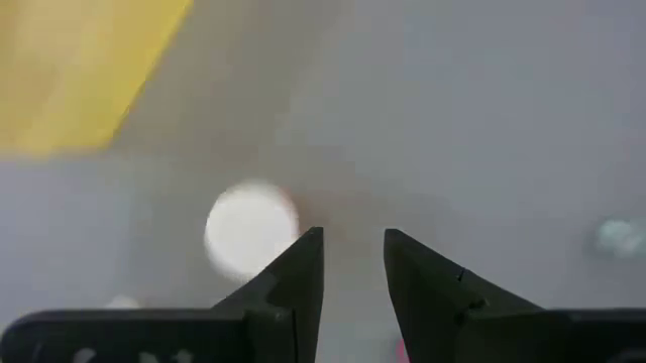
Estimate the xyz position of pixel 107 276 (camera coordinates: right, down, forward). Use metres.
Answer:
(-0.169, 0.071, 0.250)

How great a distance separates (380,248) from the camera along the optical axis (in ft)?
0.796

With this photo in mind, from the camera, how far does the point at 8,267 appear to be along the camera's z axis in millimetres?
252

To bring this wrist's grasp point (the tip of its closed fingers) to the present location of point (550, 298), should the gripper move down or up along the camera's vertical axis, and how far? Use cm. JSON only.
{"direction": "down", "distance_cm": 6.6}

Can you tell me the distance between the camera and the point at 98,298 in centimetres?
25.0

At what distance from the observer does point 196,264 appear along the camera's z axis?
0.247 meters

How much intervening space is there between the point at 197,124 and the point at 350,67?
0.121 meters

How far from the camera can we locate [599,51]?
0.232 meters

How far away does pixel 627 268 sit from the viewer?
23.7 centimetres

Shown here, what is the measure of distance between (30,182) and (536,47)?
0.392 meters

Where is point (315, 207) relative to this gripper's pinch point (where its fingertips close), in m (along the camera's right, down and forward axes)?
(-0.018, -0.002, 0.133)

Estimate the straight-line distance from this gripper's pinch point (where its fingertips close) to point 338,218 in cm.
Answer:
13.3

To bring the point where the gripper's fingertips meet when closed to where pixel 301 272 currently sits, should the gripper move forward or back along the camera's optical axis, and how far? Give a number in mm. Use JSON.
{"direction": "back", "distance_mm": 37}

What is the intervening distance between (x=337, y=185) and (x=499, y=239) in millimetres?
126

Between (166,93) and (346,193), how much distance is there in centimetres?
15.4

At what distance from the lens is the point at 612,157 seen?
9.23 inches

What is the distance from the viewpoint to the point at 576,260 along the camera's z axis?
0.238 metres

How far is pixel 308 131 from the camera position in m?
0.241

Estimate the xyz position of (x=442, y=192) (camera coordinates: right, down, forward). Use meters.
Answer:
(0.086, 0.005, 0.240)

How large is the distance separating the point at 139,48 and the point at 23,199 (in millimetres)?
154

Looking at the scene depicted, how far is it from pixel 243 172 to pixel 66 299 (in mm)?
172

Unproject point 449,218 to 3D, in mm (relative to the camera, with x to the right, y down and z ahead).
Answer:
(91, 25, 240)
